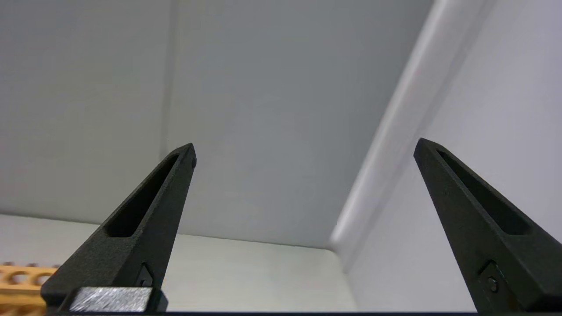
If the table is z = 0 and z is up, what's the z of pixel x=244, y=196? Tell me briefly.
Relative to the table, the height of pixel x=244, y=196 is 127 mm.

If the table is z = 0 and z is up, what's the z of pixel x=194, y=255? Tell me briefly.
Pixel x=194, y=255 is 0 mm above the table.

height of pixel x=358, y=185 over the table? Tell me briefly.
Relative to the table, the height of pixel x=358, y=185 is 199 mm.

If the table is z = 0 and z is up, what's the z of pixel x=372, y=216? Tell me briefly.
Relative to the table, the height of pixel x=372, y=216 is 170 mm.

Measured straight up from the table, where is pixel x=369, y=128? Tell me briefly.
Measured up from the table, pixel x=369, y=128 is at 329 mm.

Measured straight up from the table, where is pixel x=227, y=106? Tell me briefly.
Measured up from the table, pixel x=227, y=106 is at 314 mm.

